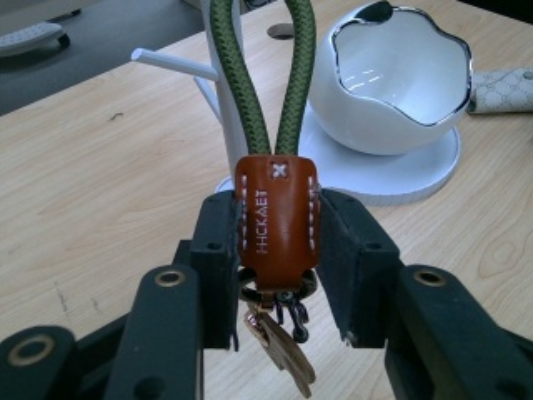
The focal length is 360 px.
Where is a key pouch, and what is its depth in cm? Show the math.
Location: (277, 187)
Endpoints: (277, 155), (277, 290)
Size in the image = 290 - 155 = 135 px
True size ≈ 3.7 cm
Distance = focal length * true size / size in the image = 360 * 3.7 / 135 = 9.9 cm
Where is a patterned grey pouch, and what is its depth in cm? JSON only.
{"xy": [522, 89], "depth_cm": 36.4}
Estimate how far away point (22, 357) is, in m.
0.06
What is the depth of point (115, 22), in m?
1.80
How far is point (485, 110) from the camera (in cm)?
36.8
